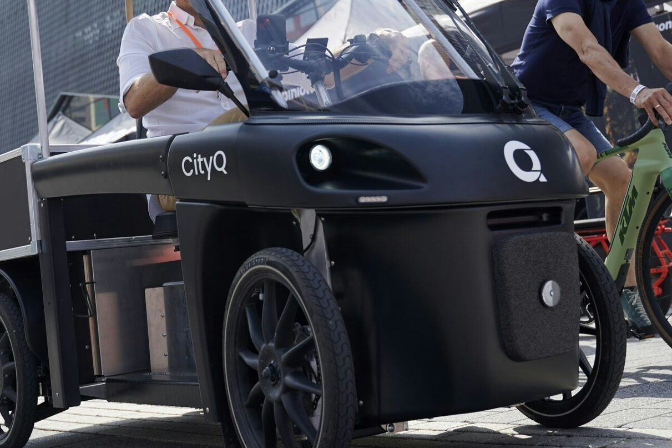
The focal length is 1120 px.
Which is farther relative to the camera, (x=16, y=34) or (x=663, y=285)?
(x=16, y=34)

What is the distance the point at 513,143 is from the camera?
3234 mm

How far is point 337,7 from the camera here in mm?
3566

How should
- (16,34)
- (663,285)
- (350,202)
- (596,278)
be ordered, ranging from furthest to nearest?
(16,34) > (663,285) > (596,278) > (350,202)

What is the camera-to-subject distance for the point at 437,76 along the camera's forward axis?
3444 millimetres

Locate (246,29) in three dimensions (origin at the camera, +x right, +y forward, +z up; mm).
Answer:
(-274, 3407, 595)

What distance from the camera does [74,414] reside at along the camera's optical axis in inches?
250

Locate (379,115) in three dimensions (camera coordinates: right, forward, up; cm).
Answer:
(13, 324, 31)

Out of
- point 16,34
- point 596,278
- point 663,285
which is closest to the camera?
point 596,278

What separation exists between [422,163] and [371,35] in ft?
2.05

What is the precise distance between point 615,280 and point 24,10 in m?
60.8

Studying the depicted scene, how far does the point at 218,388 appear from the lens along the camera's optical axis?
3.45 meters

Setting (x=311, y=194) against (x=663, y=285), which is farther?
(x=663, y=285)

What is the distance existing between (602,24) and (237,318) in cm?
260

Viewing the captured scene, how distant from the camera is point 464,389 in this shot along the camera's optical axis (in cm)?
305

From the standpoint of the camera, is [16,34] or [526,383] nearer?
[526,383]

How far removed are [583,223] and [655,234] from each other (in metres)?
0.75

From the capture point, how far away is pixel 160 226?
13.4 ft

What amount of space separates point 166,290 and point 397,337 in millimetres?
1312

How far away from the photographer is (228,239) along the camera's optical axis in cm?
346

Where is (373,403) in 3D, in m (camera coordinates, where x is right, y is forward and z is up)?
(0.10, 3.04, -0.48)

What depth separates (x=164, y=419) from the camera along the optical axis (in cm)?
572

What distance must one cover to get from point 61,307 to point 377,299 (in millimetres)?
1812
